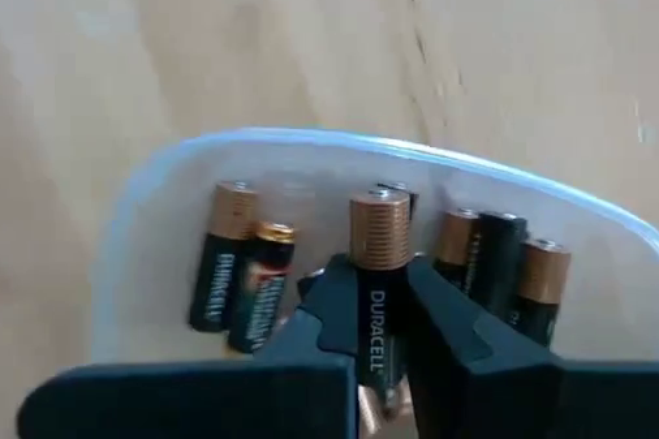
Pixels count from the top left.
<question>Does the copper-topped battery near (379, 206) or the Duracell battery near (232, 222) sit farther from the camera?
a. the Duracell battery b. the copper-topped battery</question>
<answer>a</answer>
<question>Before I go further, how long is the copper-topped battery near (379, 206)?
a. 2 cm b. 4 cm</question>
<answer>a</answer>
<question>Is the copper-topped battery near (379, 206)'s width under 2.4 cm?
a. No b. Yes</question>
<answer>b</answer>
